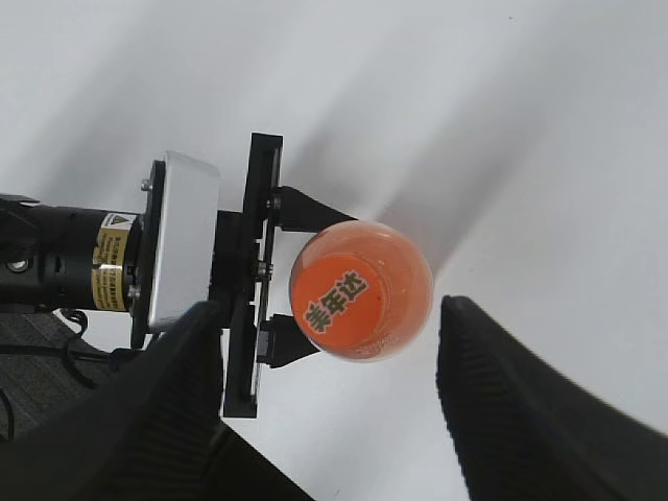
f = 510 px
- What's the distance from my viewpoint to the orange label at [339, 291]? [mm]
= 163
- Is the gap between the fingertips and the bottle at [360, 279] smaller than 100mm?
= yes
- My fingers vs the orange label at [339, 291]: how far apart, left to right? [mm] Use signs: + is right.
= 3
